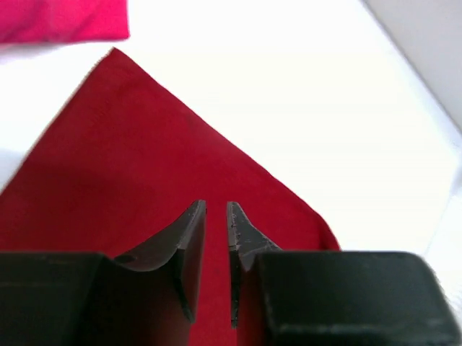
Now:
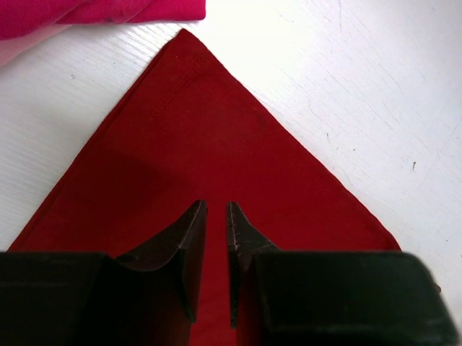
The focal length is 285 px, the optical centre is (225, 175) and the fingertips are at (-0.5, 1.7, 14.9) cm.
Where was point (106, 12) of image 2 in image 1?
[42, 33]
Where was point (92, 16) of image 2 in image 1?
[29, 36]
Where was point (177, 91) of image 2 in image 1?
[112, 99]
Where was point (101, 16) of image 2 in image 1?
[38, 36]
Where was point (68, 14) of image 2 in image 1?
[9, 35]
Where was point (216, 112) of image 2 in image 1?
[149, 115]
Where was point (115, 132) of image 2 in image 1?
[60, 139]
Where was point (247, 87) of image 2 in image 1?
[172, 92]
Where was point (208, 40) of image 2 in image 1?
[134, 56]
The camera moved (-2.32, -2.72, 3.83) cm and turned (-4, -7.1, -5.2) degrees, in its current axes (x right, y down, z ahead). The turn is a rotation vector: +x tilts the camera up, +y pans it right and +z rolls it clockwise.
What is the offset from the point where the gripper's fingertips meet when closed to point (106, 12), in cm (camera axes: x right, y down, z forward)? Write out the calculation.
In image 1: (42, 33)
Lens distortion: small, but the point shifts too little to triangulate reliably
Depth by eye ≈ 14.3 cm
Right of the camera ≈ -6.1 cm
Down from the camera ≈ -8.3 cm
Offset = (right, down, depth) - fingertips = (-6.1, -8.3, 14.3) - (-0.5, 1.7, 14.9) = (-5.6, -10.0, -0.6) cm
Between the fingers? no
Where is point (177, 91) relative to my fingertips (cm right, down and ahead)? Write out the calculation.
In image 1: (112, 99)
Lens distortion: small
Corrected for the turn = (112, 99) rotated by (4, 7.1, 5.2) degrees = (157, 72)
Parallax in x = 157 - 177 = -20 px
Pixels from centre = 157 - 225 = -68 px
Depth = (focal length · move right - pixels from centre · move ahead) / parallax = (285 · (-2.32) - (-68) · 3.83) / (-20) = (-661.2 - (-260.44)) / (-20) = -400.76 / (-20) = 20.0 cm
Right of the camera = (x - centre x) · depth / focal length = (177 - 225) · 20.0 / 285 = -3.4 cm
Down from the camera = (y - centre y) · depth / focal length = (91 - 175) · 20.0 / 285 = -5.9 cm
Offset = (right, down, depth) - fingertips = (-3.4, -5.9, 20.0) - (-0.5, 1.7, 14.9) = (-2.9, -7.6, 5.1) cm
Between the fingers? no
